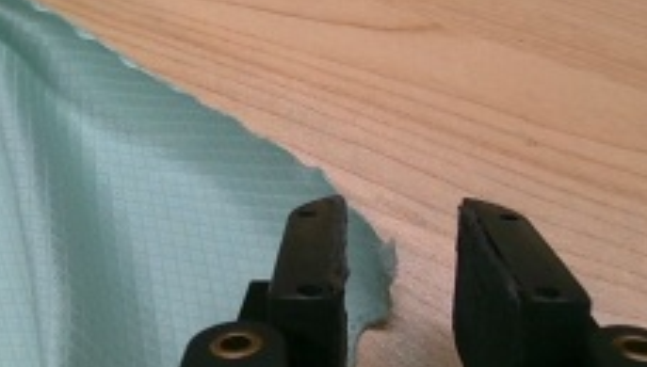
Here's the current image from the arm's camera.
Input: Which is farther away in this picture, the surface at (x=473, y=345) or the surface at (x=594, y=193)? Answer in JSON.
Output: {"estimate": "surface at (x=594, y=193)"}
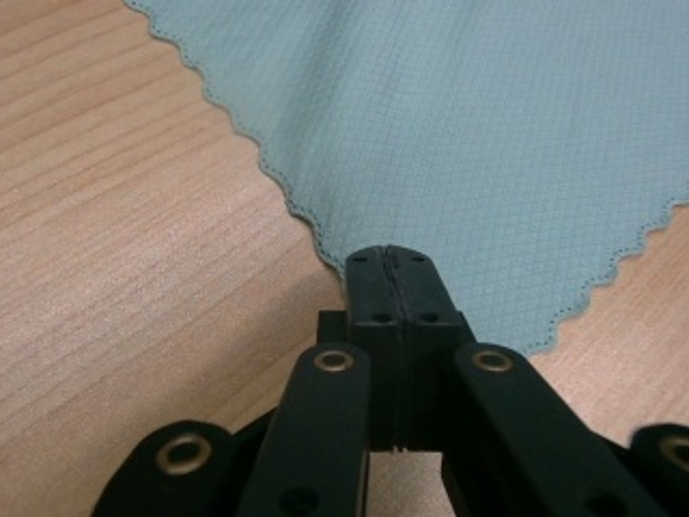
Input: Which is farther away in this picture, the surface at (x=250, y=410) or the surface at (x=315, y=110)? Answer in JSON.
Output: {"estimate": "surface at (x=315, y=110)"}
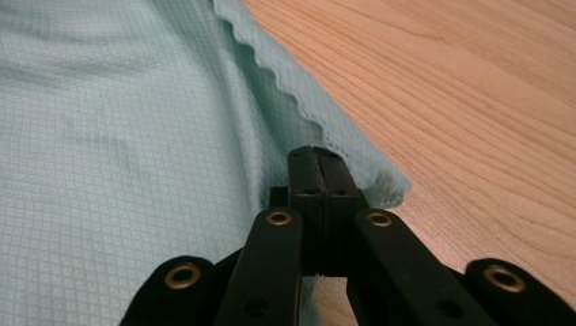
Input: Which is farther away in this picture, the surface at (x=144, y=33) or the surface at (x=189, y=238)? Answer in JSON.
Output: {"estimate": "surface at (x=144, y=33)"}
